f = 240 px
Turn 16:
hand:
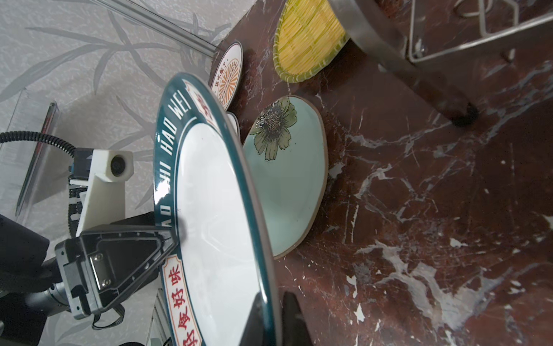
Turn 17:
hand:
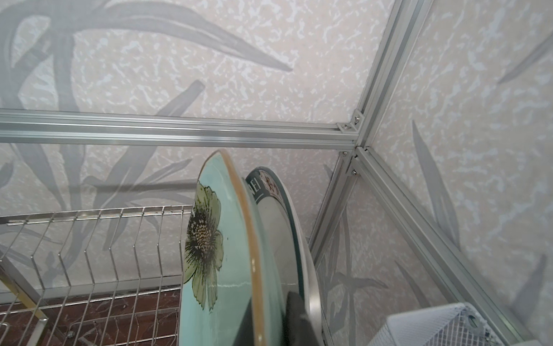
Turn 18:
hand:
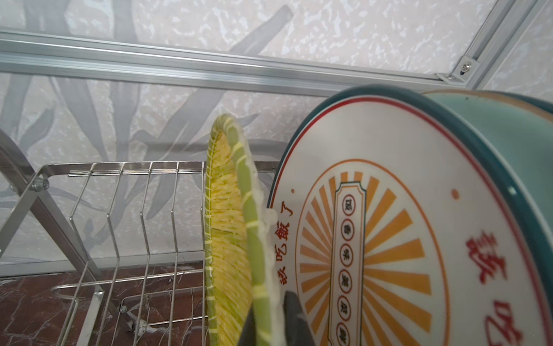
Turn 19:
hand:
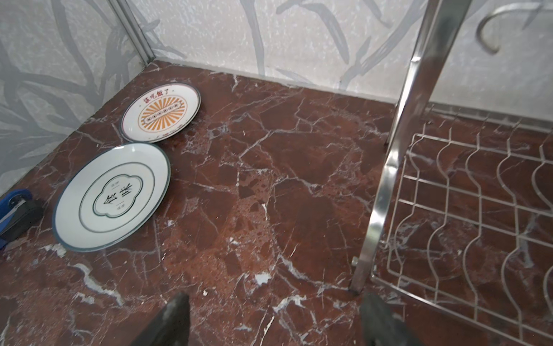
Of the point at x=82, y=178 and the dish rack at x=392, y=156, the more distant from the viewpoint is the point at x=82, y=178.
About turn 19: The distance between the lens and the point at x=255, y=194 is 39.7 centimeters.
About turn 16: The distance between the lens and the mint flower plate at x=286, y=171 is 31.5 centimeters.
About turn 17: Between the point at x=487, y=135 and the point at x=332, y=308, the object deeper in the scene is the point at x=332, y=308.
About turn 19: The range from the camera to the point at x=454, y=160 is 38.5 centimeters.
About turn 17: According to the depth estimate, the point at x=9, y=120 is 29.5 centimeters from the camera.
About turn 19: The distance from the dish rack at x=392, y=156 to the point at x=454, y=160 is 25.1 centimeters.
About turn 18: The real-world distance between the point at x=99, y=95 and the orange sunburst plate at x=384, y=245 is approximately 34.7 centimeters.
